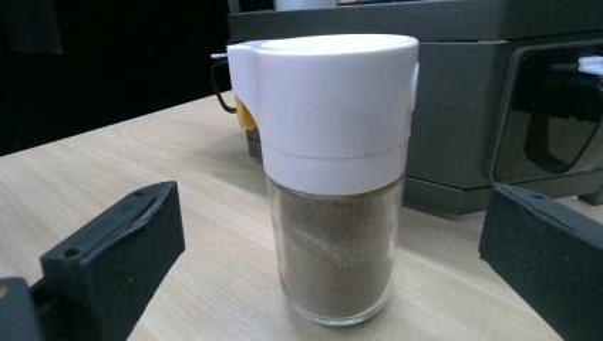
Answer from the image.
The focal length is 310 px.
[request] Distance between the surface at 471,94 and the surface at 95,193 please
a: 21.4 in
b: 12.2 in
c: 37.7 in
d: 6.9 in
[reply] b
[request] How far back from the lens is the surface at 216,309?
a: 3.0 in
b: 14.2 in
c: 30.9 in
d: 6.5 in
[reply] d
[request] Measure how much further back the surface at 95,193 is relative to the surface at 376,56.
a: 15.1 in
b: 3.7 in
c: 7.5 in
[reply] c
